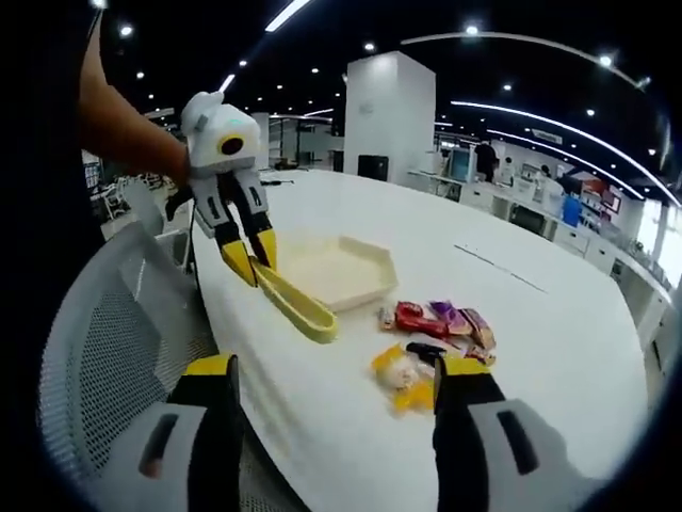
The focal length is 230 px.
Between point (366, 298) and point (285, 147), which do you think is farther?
point (285, 147)

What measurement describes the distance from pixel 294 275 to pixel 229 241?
194 mm

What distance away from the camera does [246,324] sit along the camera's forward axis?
280mm

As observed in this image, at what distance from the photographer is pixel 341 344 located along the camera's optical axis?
0.264 meters

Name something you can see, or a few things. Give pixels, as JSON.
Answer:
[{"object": "desk", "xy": [533, 320]}]

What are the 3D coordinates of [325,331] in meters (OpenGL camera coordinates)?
(-0.007, -0.048, -0.143)

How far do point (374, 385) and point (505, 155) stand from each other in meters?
6.722

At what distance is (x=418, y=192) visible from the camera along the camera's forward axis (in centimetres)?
119.3

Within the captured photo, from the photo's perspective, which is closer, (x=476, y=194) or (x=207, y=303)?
(x=207, y=303)

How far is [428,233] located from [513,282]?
0.949 feet

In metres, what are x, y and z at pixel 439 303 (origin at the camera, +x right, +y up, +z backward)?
(0.158, -0.068, -0.315)

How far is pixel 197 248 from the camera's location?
0.475 metres

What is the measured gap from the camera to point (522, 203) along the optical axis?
1642 mm

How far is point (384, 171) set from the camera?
279.4 centimetres

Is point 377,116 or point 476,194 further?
point 377,116

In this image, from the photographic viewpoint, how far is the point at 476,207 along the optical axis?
6.715 feet

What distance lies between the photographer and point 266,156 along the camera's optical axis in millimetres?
5614

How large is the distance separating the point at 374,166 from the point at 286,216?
2444 millimetres
